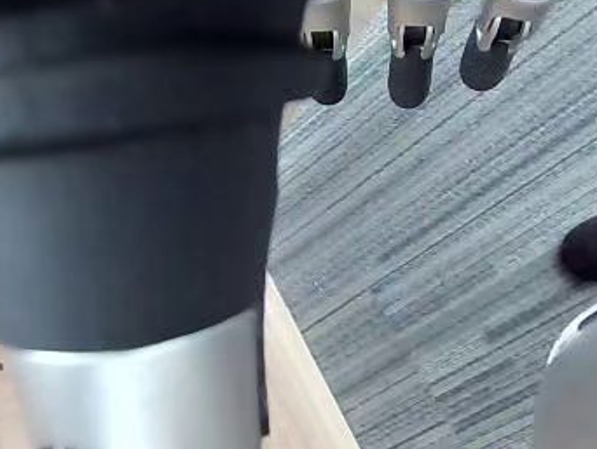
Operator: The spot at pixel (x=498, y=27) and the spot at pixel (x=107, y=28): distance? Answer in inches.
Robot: 5.3 inches
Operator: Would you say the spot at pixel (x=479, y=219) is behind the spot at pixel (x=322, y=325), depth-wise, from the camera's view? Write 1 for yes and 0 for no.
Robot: 0
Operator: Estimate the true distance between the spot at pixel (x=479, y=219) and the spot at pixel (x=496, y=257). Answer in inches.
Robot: 1.9 inches
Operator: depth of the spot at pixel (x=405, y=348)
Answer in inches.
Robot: 24.8 inches
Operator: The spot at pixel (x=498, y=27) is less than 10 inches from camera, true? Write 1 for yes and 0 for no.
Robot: 1
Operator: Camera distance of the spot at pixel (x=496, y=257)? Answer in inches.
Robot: 22.9 inches
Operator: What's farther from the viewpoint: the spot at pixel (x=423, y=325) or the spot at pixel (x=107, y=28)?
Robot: the spot at pixel (x=423, y=325)
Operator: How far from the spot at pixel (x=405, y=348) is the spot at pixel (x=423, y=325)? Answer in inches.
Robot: 1.4 inches
